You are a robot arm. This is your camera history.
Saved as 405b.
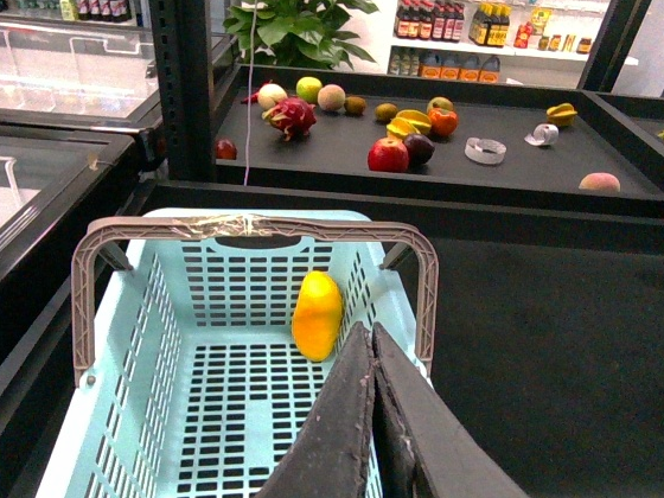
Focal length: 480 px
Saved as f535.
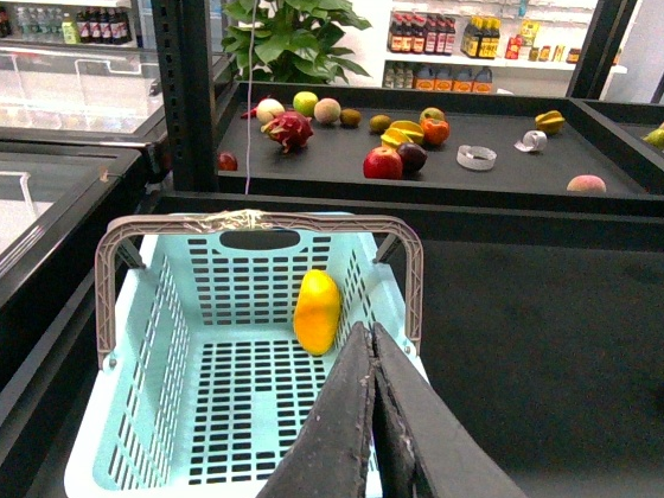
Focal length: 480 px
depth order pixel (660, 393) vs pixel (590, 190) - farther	pixel (590, 190)
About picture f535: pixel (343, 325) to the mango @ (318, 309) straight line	4.2 centimetres
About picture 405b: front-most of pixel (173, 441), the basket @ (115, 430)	the basket @ (115, 430)
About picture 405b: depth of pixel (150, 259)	55.3 centimetres
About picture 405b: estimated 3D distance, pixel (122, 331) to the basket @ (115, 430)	8.8 centimetres
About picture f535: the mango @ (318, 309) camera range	66.7 centimetres
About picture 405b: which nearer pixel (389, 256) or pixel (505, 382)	pixel (389, 256)
